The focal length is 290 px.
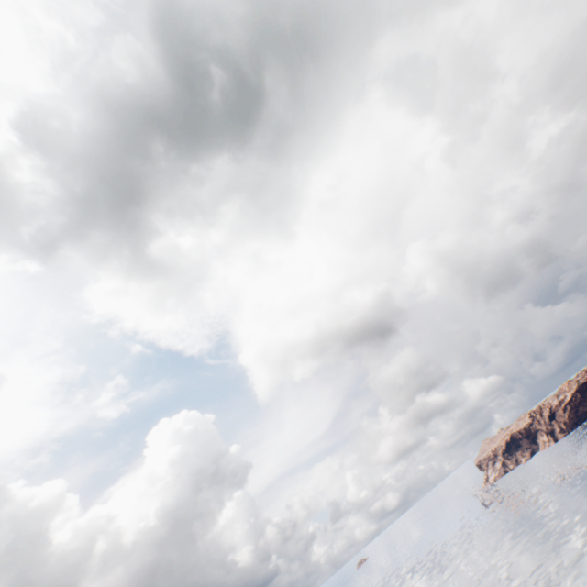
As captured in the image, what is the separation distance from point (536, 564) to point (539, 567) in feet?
7.58

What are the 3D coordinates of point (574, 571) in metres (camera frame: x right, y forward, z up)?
(52.95, 55.28, -52.43)

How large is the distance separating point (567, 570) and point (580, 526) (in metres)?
15.5

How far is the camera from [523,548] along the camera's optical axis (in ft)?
253

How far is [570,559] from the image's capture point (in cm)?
5956

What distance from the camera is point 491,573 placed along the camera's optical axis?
77875 millimetres

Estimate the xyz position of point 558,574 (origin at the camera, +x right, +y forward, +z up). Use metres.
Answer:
(52.38, 58.09, -55.64)

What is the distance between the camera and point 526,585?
62531mm

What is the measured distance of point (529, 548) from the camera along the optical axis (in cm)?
7444

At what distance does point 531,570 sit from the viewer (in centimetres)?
6588

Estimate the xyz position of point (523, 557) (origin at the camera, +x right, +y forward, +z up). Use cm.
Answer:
(5734, 7325, -6581)

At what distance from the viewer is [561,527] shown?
71.9 meters

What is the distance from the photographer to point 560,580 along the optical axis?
2208 inches

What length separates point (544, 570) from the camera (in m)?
62.3
